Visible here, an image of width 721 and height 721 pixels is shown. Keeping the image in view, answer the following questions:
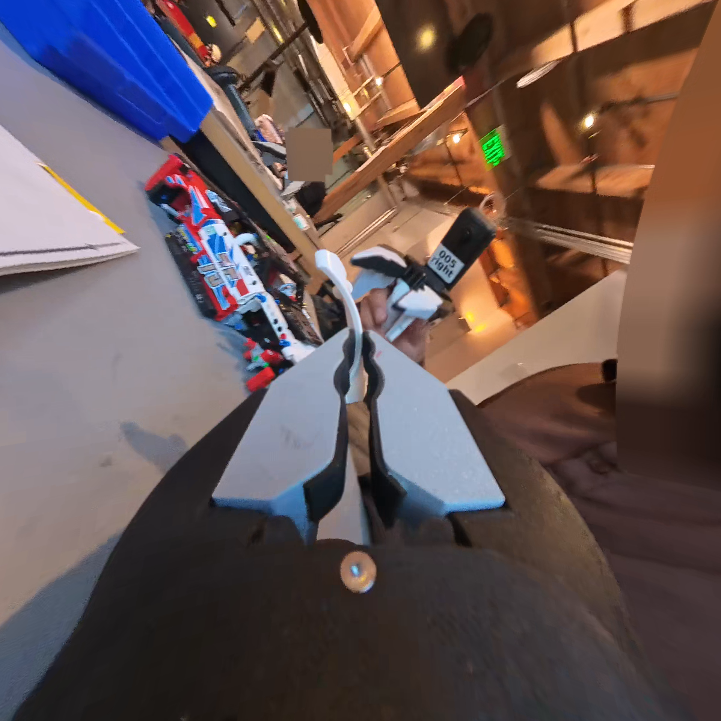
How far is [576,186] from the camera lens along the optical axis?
3147mm

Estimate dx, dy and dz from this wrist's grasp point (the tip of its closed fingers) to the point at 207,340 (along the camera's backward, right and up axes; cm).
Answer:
(-8.2, -11.8, 0.1)

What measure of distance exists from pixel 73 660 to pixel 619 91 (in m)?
4.04

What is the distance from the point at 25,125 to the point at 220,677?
0.34m

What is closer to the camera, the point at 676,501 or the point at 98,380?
the point at 98,380

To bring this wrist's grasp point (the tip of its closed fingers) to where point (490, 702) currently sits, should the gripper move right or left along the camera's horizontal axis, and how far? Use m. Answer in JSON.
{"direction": "right", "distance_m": 0.017}

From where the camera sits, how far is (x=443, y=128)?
396.2 centimetres

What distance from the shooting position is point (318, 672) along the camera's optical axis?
4.0 centimetres

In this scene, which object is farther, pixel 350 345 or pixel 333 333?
pixel 333 333

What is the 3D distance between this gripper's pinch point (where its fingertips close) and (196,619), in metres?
0.12

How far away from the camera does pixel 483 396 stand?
10.101ft

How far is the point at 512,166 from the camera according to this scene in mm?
3818

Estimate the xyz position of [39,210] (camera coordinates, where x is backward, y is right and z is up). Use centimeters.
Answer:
(-16.6, -17.6, 8.2)

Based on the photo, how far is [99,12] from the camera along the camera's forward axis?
0.41 meters

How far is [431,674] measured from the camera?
0.131 feet

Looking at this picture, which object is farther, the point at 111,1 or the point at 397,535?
the point at 111,1

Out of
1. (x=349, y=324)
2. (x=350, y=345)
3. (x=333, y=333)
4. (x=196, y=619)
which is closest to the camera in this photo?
(x=196, y=619)

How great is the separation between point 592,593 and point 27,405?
17.1 centimetres

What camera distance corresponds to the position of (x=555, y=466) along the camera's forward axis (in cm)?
27.6

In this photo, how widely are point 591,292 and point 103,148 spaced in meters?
3.75

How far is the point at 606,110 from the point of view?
2.71m

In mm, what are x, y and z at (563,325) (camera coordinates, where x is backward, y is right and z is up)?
(-3011, 2017, 353)

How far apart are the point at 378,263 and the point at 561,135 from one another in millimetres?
4341

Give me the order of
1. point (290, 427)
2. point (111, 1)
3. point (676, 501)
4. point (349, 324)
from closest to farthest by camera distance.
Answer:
point (290, 427) → point (349, 324) → point (676, 501) → point (111, 1)

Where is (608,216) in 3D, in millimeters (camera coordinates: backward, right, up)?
(-3195, 2620, 1525)

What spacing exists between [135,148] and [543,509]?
507 mm

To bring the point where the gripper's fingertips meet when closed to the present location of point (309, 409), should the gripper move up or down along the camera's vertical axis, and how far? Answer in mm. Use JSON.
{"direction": "down", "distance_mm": 29}
